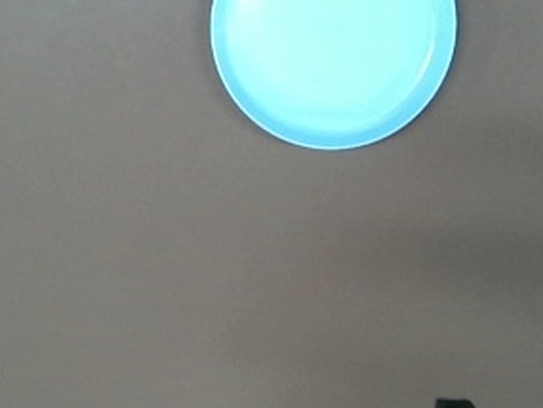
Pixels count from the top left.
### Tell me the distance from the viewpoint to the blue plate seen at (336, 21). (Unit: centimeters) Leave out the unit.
56.4

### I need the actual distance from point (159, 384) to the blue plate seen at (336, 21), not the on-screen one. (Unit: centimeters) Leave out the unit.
34.4

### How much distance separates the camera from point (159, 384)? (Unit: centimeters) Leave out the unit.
65.3

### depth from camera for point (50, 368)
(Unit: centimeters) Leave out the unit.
65.8

